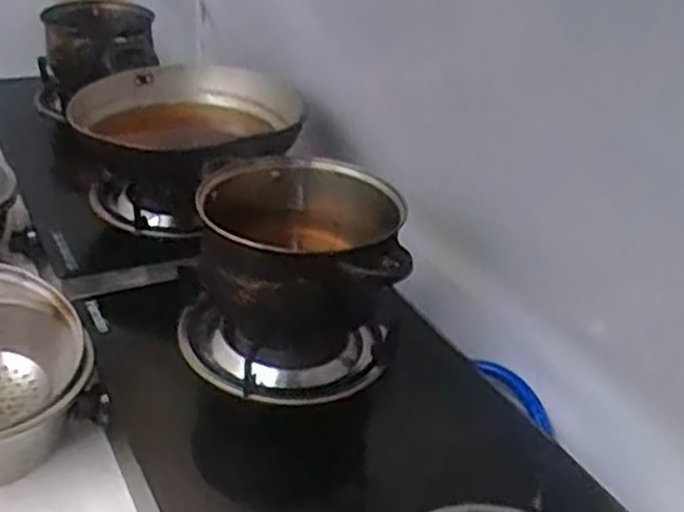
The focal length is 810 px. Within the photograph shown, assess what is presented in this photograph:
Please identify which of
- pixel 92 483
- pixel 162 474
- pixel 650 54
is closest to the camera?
pixel 92 483

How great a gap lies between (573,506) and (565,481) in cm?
3.1

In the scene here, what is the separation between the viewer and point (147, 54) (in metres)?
1.363

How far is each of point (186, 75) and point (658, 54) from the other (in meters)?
0.692

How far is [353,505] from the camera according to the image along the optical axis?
3.168ft

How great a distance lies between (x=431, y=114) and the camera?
1.288m

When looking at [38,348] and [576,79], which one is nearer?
[38,348]

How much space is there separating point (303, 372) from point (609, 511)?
42.6cm

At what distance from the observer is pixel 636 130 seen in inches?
49.99

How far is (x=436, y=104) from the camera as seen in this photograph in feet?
4.209

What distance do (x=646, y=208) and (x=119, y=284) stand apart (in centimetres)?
83.5

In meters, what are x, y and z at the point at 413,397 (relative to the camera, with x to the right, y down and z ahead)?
(0.083, 0.164, 0.943)

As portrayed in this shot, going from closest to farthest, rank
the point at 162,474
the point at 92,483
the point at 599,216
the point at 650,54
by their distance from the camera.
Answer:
the point at 92,483 < the point at 162,474 < the point at 650,54 < the point at 599,216

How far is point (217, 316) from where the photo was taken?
0.882m

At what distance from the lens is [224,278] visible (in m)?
0.831

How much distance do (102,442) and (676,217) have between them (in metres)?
0.964

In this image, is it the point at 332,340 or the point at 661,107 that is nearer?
the point at 332,340

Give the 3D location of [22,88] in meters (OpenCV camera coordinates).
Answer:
(-0.588, -0.309, 1.462)

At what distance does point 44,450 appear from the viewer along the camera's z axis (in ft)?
2.693

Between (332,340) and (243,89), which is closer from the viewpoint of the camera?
(332,340)

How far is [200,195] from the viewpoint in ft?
2.792

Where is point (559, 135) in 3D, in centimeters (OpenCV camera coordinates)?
(34.1, -18.9, 128.5)

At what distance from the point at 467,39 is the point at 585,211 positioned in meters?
0.351
